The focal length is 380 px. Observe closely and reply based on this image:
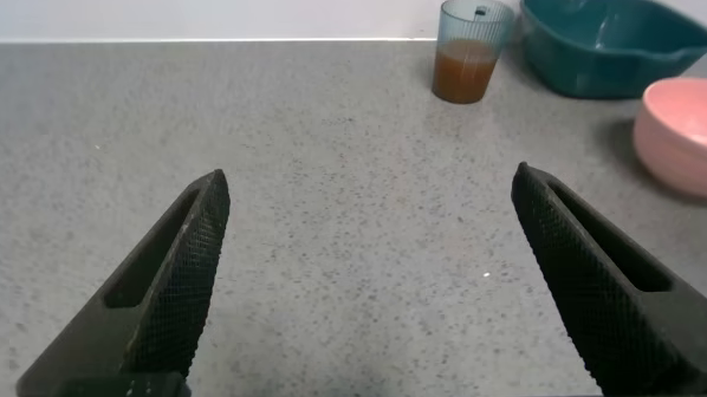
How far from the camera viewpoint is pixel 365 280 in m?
0.306

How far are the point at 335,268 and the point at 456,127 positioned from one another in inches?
9.82

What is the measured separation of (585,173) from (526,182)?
0.353 meters

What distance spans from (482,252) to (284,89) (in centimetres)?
33.8

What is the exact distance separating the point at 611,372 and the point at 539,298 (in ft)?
0.788

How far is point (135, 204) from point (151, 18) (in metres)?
0.389

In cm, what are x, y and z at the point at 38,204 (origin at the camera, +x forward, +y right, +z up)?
(34.9, -29.8, -0.6)

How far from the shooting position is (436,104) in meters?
0.496

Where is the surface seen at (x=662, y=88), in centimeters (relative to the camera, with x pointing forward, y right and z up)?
(40.6, 32.5, 11.6)

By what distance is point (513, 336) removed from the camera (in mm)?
277

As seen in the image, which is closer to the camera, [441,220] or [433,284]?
[433,284]

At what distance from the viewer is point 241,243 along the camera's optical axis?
32.6 centimetres

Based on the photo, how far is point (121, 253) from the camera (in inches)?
12.38

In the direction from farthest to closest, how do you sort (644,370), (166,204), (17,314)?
(166,204) → (17,314) → (644,370)

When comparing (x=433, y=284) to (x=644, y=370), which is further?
(x=433, y=284)

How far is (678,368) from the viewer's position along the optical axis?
6.6cm

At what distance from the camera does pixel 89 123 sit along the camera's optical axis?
1.457ft

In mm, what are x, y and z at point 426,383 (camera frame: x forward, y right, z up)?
(252, 48, -121)

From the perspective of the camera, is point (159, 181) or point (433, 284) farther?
point (159, 181)

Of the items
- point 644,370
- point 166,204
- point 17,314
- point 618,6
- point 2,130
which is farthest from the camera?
point 618,6

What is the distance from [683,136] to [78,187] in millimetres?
566

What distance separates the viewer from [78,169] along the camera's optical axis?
0.387m

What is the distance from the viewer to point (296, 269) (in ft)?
1.016
